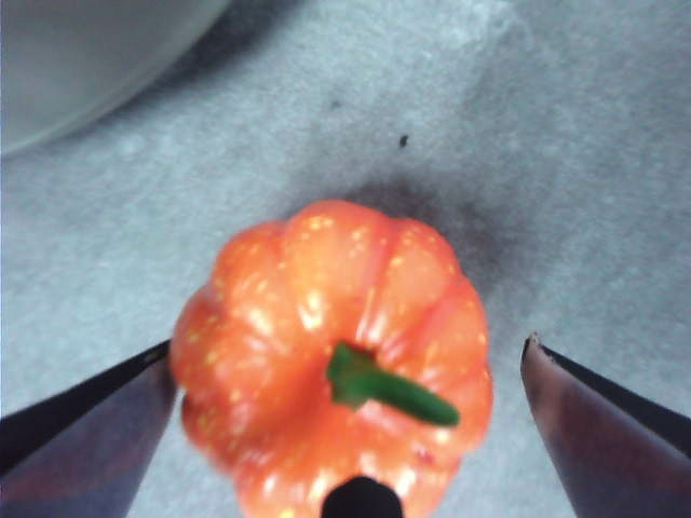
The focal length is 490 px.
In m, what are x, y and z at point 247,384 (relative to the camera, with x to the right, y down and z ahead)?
(-0.020, 0.024, 0.091)

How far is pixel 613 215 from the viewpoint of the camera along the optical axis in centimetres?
15.3

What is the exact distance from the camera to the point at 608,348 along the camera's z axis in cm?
15.6

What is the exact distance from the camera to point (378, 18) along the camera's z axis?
153 mm

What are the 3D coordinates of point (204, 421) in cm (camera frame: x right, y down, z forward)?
(-2.8, 3.0, 9.1)

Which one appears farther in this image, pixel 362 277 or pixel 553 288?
pixel 553 288

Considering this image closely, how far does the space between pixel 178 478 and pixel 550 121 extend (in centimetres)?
14.1

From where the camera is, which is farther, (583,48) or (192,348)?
(583,48)

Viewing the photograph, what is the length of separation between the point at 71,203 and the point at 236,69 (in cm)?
7.1

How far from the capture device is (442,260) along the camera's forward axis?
10.5 cm

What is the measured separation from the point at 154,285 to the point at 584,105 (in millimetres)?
149

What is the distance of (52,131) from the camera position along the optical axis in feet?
0.407

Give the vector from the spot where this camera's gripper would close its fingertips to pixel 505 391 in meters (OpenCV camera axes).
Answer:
(0.049, 0.018, 0.025)

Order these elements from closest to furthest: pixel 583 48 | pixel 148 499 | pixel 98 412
1. pixel 148 499
2. pixel 98 412
3. pixel 583 48

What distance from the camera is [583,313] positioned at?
155 millimetres

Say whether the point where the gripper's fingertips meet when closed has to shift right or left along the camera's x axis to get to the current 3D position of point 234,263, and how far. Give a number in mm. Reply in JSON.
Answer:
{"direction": "left", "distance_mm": 25}

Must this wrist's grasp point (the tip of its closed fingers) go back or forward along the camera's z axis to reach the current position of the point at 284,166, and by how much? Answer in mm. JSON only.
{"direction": "forward", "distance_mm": 24}

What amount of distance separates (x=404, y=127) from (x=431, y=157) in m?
0.013

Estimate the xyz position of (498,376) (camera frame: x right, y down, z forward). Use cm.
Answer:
(4.7, 3.9, 15.8)

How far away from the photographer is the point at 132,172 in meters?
0.161

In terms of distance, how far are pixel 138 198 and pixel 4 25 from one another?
65 millimetres

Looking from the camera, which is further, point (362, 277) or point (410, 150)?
point (410, 150)

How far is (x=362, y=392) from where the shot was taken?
0.083m

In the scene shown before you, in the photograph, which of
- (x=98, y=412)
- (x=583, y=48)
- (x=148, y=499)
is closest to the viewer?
(x=148, y=499)

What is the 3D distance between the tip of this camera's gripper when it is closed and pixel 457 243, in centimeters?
5.0

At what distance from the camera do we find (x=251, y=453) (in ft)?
0.285

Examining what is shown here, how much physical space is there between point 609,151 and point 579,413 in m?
0.094
